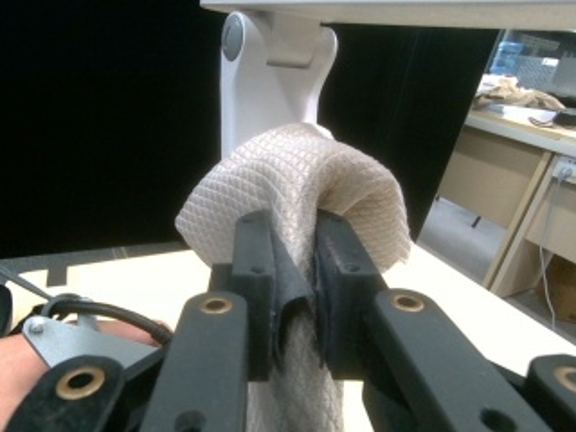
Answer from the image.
Figure out whether the spot at (x=252, y=132) or the cream waffle-weave cloth near (x=296, y=189) is nearer the camera. Format: JSON
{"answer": "cream waffle-weave cloth near (x=296, y=189)"}
Depth-wise, the spot at (x=13, y=209) or the spot at (x=449, y=240): which comes first? Format: JSON
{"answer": "spot at (x=13, y=209)"}
Figure out whether the spot at (x=488, y=128) or the spot at (x=368, y=148) is nearer the camera. Format: JSON
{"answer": "spot at (x=368, y=148)"}
